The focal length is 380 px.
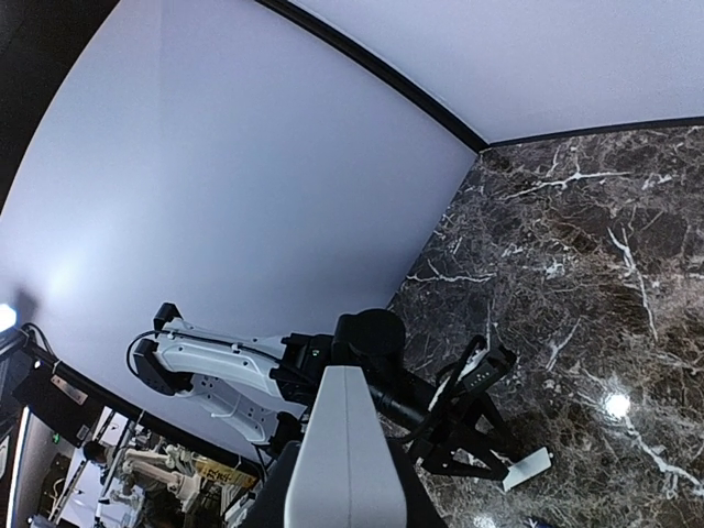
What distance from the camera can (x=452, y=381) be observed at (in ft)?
1.105

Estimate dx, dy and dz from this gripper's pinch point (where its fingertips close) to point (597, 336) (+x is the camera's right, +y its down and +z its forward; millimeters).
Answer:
(275, 25, 243)

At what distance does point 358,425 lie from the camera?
85 millimetres

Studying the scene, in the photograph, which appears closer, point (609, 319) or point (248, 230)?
point (609, 319)

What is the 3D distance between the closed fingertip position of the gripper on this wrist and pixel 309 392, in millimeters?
325

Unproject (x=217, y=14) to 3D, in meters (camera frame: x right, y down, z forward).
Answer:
(-0.282, -0.567, 0.696)

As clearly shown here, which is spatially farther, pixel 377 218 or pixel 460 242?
pixel 377 218

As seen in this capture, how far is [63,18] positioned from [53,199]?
1.471 ft

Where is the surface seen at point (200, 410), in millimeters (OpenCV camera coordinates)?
(-347, 360, 840)

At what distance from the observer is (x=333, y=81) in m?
0.780

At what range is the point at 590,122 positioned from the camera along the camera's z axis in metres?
0.509

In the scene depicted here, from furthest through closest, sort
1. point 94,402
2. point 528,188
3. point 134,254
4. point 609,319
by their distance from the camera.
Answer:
point 94,402 > point 134,254 > point 528,188 > point 609,319

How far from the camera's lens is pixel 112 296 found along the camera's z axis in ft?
2.467

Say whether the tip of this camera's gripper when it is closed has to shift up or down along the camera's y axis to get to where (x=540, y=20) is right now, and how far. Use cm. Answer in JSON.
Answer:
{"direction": "up", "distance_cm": 38.5}

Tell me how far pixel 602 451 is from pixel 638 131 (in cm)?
42.1

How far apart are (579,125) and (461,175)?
14.15 inches

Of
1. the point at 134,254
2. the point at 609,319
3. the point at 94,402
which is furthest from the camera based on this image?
the point at 94,402

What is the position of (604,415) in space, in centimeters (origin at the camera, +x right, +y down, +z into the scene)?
(25.2, 14.4, 28.2)

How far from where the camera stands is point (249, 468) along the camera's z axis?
2.901 feet

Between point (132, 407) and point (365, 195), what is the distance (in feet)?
2.525

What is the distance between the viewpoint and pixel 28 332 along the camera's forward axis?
0.706m

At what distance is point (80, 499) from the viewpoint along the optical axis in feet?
8.554

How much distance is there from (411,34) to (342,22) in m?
0.179

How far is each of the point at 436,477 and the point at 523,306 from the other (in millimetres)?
256

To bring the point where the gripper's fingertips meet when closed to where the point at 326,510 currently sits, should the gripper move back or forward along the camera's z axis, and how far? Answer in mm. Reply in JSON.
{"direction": "back", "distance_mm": 40}

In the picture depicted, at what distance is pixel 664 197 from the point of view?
321mm

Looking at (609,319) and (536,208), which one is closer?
(609,319)
